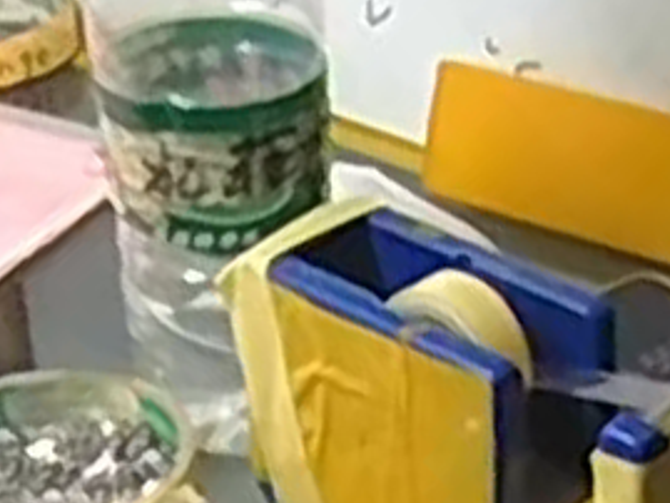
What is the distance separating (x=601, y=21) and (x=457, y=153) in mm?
80

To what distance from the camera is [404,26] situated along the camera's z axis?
65.1 cm

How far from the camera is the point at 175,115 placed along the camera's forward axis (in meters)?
0.437

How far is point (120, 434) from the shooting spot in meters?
0.484

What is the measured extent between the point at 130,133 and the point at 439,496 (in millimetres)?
127

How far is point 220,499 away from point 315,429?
0.225ft

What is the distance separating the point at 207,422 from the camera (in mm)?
501

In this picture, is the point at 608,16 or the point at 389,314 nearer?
the point at 389,314

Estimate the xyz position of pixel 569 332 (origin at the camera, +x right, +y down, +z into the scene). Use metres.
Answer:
(0.056, 0.020, 0.398)

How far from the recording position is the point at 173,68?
49.7cm

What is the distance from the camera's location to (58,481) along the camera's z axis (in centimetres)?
47.4

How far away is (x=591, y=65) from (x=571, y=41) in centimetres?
1.2

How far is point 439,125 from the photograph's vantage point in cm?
62.6

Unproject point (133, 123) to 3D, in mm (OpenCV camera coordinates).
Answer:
(-52, -33, 444)

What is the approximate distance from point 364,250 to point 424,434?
0.066m

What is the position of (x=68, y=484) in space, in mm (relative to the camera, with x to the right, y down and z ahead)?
(-73, 65, 473)

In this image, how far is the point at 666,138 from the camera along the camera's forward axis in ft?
1.876

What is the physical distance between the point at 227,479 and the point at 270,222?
8.3 centimetres

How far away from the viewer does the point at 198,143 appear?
0.439 metres
